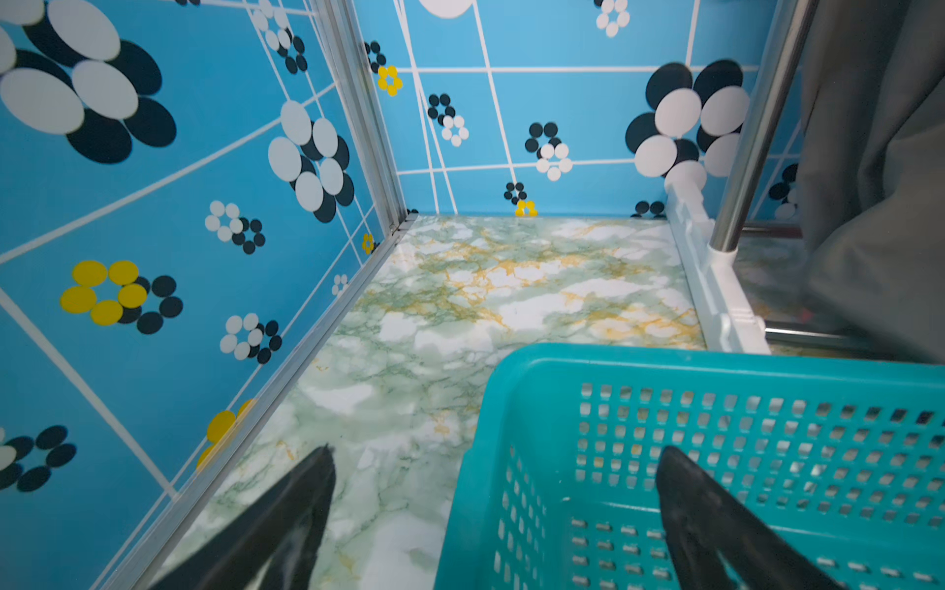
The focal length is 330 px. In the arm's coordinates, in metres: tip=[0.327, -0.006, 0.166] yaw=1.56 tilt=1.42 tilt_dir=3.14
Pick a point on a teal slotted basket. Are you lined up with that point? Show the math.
Teal slotted basket: pixel (665, 358)
Spot straight below the gripper: (504, 568)
Error right in the picture ≈ 0.093 m
Error up in the picture ≈ 0.074 m
Picture right, in the arm's axes = (cos(yaw), sin(yaw)) = (cos(1.56), sin(1.56)) = (0.011, 1.000)
Picture up, in the arm's axes = (-sin(yaw), cos(yaw)) = (-1.000, 0.011)
Move = error right · picture right + error up · picture up = 0.093 · (0.011, 1.000) + 0.074 · (-1.000, 0.011) = (-0.073, 0.094) m
Goal = tip + move = (0.327, -0.006) + (-0.073, 0.094) = (0.254, 0.088) m
Length of the move = √((-0.073)² + 0.094²) = 0.119 m
Lined up (within 0.02 m)? 0.119 ≥ 0.02, so no
